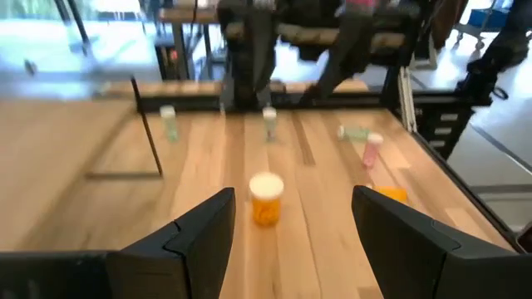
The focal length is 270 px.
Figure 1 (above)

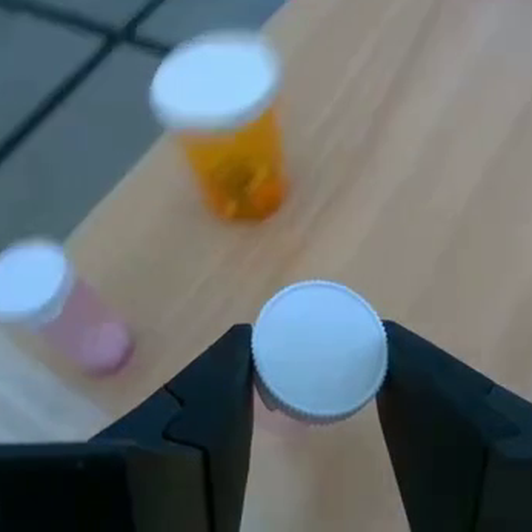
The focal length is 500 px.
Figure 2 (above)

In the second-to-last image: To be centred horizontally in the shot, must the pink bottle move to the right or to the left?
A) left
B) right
A
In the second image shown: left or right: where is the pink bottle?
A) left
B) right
A
